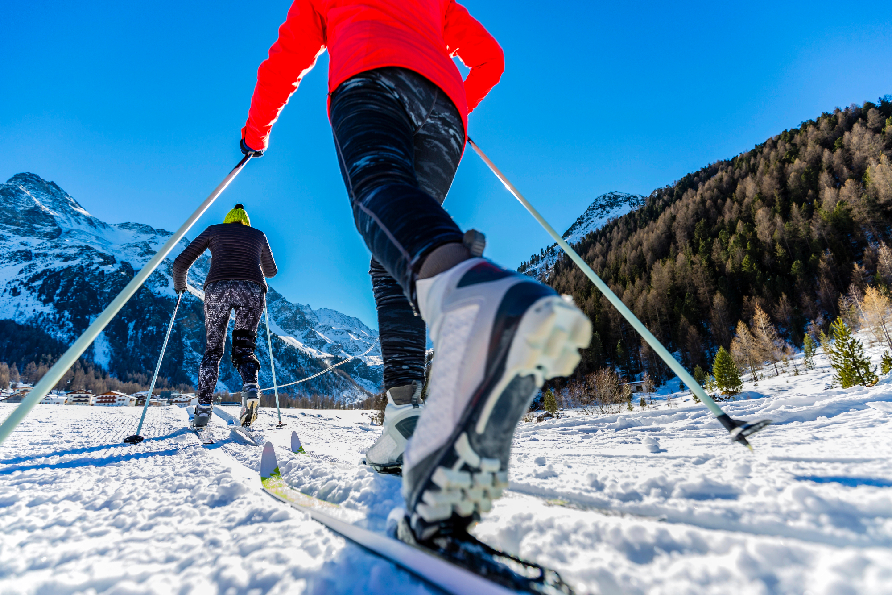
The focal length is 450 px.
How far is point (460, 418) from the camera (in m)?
0.603
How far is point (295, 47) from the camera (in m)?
1.252
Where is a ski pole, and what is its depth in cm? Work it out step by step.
Location: (633, 320)
Endpoints: (467, 140), (751, 448)
Size in the image = sqrt((751 - 467)^2 + (448 - 140)^2) = 419 px
Actual size ≈ 112.6 cm
Distance from the camera = focal length * actual size / size in the image = 450 * 112.6 / 419 = 120.9 cm
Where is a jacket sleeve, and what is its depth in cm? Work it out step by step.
Location: (188, 260)
Endpoints: (173, 288), (206, 230)
Size in the image = sqrt((206 - 173)^2 + (288 - 230)^2) = 67 px
Actual size ≈ 42.5 cm
Distance from the camera = focal length * actual size / size in the image = 450 * 42.5 / 67 = 285.4 cm
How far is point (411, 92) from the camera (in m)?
1.035
